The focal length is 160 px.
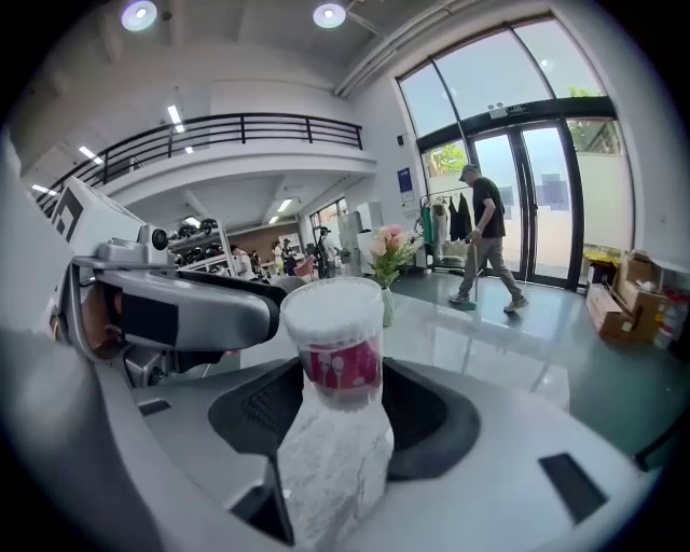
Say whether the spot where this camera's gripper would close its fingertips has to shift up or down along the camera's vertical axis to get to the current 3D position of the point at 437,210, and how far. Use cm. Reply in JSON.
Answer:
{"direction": "up", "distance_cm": 125.8}

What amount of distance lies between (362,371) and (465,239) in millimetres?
3046

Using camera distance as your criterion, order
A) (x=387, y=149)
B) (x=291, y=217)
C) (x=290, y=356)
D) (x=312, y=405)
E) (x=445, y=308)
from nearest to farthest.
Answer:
1. (x=312, y=405)
2. (x=290, y=356)
3. (x=445, y=308)
4. (x=387, y=149)
5. (x=291, y=217)

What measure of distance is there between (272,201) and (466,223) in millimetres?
4453

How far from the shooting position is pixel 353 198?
160.59 inches

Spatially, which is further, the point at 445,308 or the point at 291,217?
the point at 291,217

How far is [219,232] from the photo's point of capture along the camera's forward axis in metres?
2.019

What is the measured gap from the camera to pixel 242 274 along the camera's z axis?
8.888ft

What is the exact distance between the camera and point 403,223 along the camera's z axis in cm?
309.4

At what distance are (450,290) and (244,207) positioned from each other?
5.292m

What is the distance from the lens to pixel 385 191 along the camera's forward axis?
3.202m

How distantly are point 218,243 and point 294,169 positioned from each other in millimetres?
1778

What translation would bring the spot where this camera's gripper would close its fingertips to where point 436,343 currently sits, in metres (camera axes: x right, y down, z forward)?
(0.248, 0.113, 0.273)

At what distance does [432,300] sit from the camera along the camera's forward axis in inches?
79.75

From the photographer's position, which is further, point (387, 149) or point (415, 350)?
point (387, 149)

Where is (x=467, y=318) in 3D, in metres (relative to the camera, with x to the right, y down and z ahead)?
(0.390, 0.122, 0.439)

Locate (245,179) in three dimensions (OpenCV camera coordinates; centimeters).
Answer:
(-192.3, -195.9, 258.5)

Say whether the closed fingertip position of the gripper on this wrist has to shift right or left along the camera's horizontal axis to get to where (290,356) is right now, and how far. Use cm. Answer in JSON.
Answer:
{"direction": "left", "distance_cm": 14.9}

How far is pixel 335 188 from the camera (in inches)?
172.58

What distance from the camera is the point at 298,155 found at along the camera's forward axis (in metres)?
2.317

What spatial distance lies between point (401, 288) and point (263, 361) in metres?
2.496

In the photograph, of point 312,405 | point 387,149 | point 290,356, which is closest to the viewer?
point 312,405

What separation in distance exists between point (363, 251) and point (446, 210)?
1928 mm

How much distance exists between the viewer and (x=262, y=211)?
4711 mm

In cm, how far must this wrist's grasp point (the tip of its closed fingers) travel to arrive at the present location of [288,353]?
41.6

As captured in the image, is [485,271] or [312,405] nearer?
[312,405]

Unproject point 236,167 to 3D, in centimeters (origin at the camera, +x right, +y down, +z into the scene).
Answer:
(-159.5, -167.1, 187.1)
